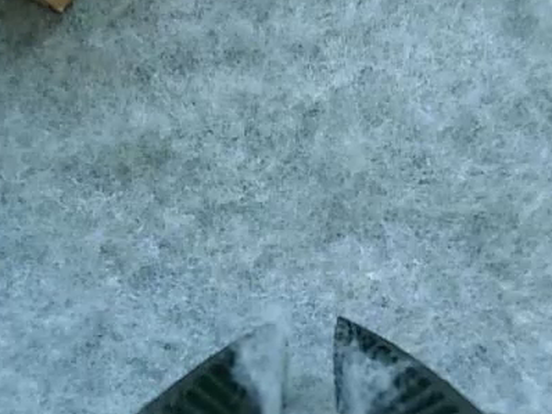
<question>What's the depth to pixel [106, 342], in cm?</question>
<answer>13.7 centimetres</answer>
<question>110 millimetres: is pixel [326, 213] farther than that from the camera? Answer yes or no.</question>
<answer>Yes</answer>
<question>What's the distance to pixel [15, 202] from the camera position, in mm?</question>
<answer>145 millimetres</answer>
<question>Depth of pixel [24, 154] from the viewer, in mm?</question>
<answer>147 millimetres</answer>
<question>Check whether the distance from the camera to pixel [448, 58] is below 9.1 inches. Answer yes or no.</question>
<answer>Yes</answer>
